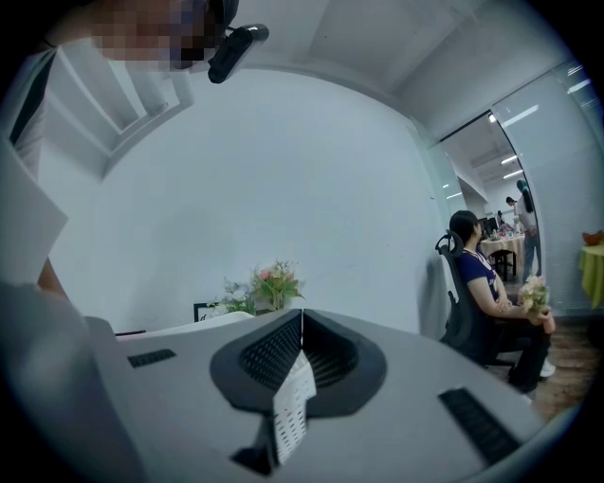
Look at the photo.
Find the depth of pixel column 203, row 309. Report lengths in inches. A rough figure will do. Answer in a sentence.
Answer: Pixel column 203, row 309 has a depth from the camera of 16 in.
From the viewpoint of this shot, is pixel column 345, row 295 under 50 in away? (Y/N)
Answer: Y
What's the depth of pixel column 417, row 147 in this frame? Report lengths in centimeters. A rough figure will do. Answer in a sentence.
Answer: The range from the camera to pixel column 417, row 147 is 96 cm.
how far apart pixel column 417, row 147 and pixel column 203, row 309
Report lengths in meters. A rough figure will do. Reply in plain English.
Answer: Straight-line distance, pixel column 417, row 147 to pixel column 203, row 309: 1.86 m.
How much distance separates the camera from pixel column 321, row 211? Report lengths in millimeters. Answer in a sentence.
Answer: The distance between the lens and pixel column 321, row 211 is 588 mm.
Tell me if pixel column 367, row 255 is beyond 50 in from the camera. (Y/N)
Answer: N
